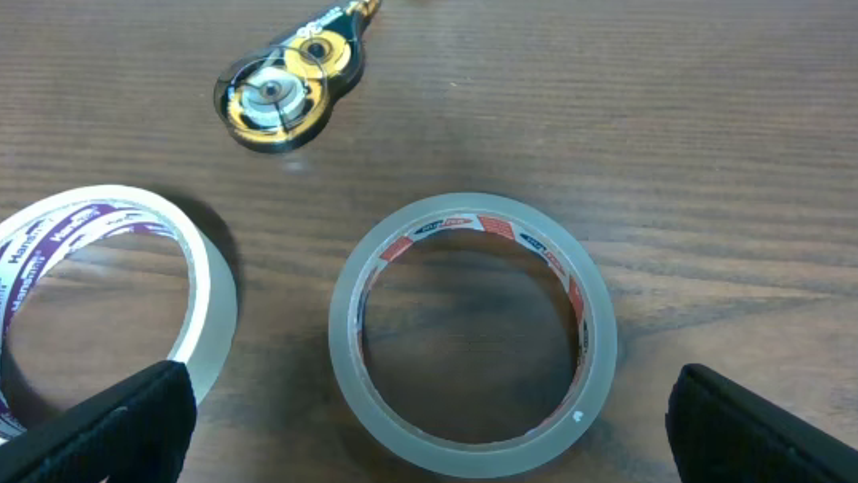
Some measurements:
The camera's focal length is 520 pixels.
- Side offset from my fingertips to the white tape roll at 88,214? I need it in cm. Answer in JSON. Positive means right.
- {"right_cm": -12.3}
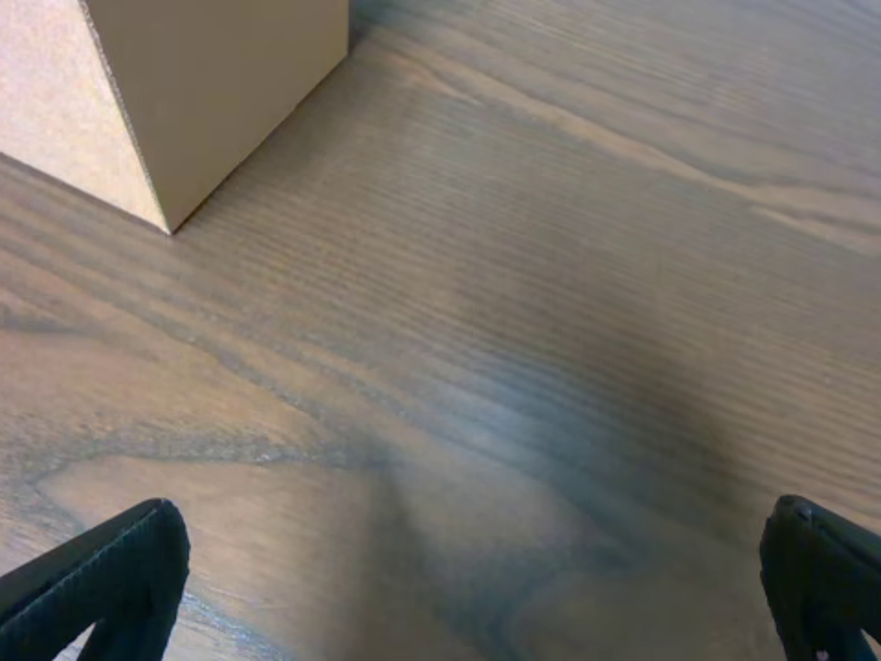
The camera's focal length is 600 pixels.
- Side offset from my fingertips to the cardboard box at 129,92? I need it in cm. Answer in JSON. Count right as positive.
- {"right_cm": -10.1}
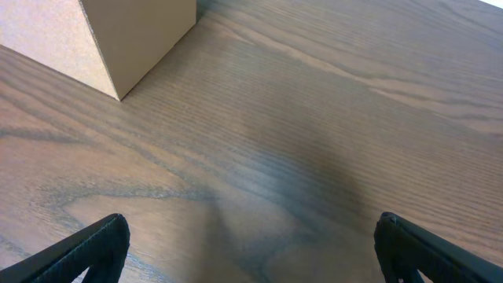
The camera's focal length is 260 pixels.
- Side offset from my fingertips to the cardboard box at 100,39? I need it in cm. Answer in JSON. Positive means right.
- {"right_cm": -10.2}
